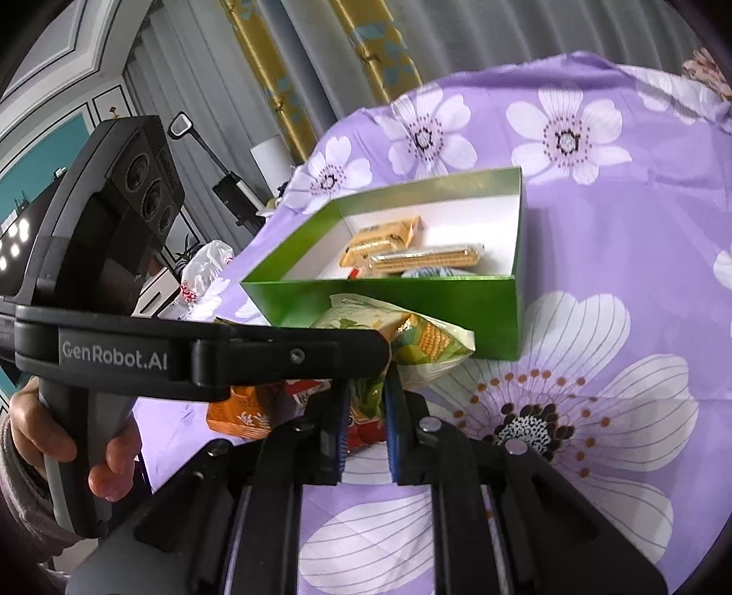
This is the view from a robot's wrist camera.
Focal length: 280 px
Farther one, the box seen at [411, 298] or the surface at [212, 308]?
The surface at [212, 308].
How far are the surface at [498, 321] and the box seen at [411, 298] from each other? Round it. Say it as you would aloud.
Six centimetres.
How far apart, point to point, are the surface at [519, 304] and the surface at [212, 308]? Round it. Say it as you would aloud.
Forty-seven centimetres.
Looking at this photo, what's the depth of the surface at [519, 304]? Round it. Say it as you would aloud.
Fifteen centimetres.
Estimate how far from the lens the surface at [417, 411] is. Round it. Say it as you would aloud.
Nine centimetres.
